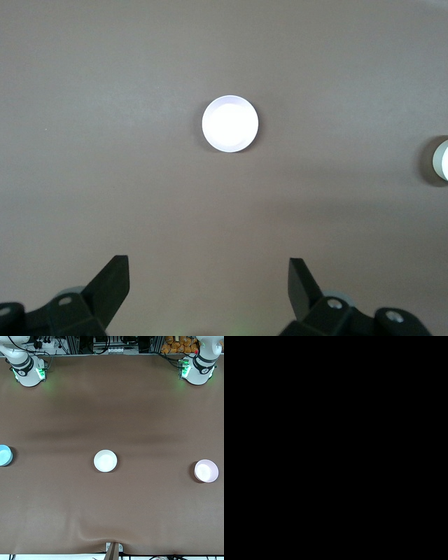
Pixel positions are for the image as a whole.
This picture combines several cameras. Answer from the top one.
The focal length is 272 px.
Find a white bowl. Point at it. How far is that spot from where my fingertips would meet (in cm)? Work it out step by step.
Where the fingertips would meet: pixel (209, 273), depth ≈ 16.4 cm
White bowl: pixel (230, 124), depth ≈ 61.8 cm
Forward = object depth - fingertip depth = 61.8 - 16.4 = 45.4 cm
Right of the fingertips ≈ 2.0 cm
Down from the fingertips ≈ -16.9 cm
Total distance = sqrt(forward^2 + right^2 + down^2) = sqrt(45.4^2 + 2.0^2 + (-16.9)^2) = 48.5 cm
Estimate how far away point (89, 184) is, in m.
0.648
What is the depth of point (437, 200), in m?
0.631
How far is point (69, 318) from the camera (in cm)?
9.4
